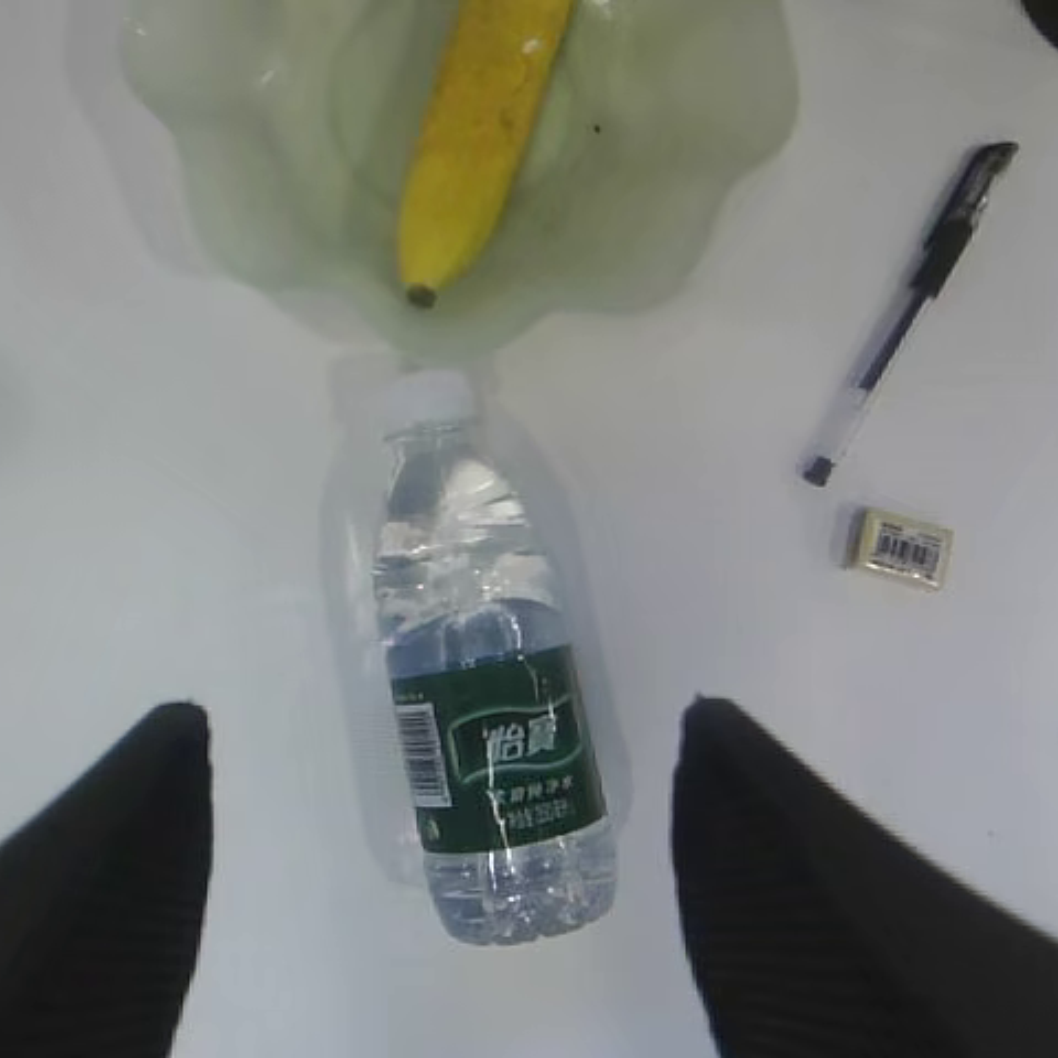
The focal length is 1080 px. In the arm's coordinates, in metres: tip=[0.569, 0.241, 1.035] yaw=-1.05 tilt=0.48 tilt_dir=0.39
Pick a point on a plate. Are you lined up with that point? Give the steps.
Plate: pixel (287, 100)
Where the gripper would land: (386, 667)
Offset right in the picture ≈ -0.037 m
Offset up in the picture ≈ 0.201 m
Picture right, in the arm's axes = (cos(yaw), sin(yaw)) = (cos(-1.05), sin(-1.05)) = (0.498, -0.867)
Picture up, in the arm's axes = (-sin(yaw), cos(yaw)) = (0.867, 0.498)
Move = offset right * picture right + offset up * picture up = -0.037 * (0.498, -0.867) + 0.201 * (0.867, 0.498) = (0.156, 0.132) m
New position = tip + move = (0.569, 0.241) + (0.156, 0.132) = (0.725, 0.373) m
Distance to move = sqrt(0.156^2 + 0.132^2) = 0.204 m
Lined up (within 0.02 m)? 0.204 >= 0.02, so no
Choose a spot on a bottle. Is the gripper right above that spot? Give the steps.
Bottle: pixel (490, 706)
Where the gripper would land: (386, 667)
Offset right in the picture ≈ 0.030 m
Offset up in the picture ≈ -0.010 m
Picture right, in the arm's axes = (cos(yaw), sin(yaw)) = (cos(-1.05), sin(-1.05)) = (0.498, -0.867)
Picture up, in the arm's axes = (-sin(yaw), cos(yaw)) = (0.867, 0.498)
Move = offset right * picture right + offset up * picture up = 0.030 * (0.498, -0.867) + (-0.010) * (0.867, 0.498) = (0.006, -0.031) m
New position = tip + move = (0.569, 0.241) + (0.006, -0.031) = (0.575, 0.210) m
Distance to move = sqrt(0.006^2 + (-0.031)^2) = 0.032 m
Lined up (within 0.02 m)? 0.032 >= 0.02, so no
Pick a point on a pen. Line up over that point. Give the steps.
Pen: pixel (959, 219)
Where the gripper would land: (386, 667)
Offset right in the picture ≈ 0.210 m
Offset up in the picture ≈ 0.163 m
Picture right, in the arm's axes = (cos(yaw), sin(yaw)) = (cos(-1.05), sin(-1.05)) = (0.498, -0.867)
Picture up, in the arm's axes = (-sin(yaw), cos(yaw)) = (0.867, 0.498)
Move = offset right * picture right + offset up * picture up = 0.210 * (0.498, -0.867) + 0.163 * (0.867, 0.498) = (0.246, -0.101) m
New position = tip + move = (0.569, 0.241) + (0.246, -0.101) = (0.815, 0.140) m
Distance to move = sqrt(0.246^2 + (-0.101)^2) = 0.266 m
Lined up before the move (within 0.02 m)? 0.266 >= 0.02, so no
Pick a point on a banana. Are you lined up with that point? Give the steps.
Banana: pixel (490, 89)
Where the gripper would land: (386, 667)
Offset right in the picture ≈ 0.033 m
Offset up in the picture ≈ 0.193 m
Picture right, in the arm's axes = (cos(yaw), sin(yaw)) = (cos(-1.05), sin(-1.05)) = (0.498, -0.867)
Picture up, in the arm's axes = (-sin(yaw), cos(yaw)) = (0.867, 0.498)
Move = offset right * picture right + offset up * picture up = 0.033 * (0.498, -0.867) + 0.193 * (0.867, 0.498) = (0.184, 0.068) m
New position = tip + move = (0.569, 0.241) + (0.184, 0.068) = (0.753, 0.309) m
Distance to move = sqrt(0.184^2 + 0.068^2) = 0.196 m
Lined up (within 0.02 m)? 0.196 >= 0.02, so no
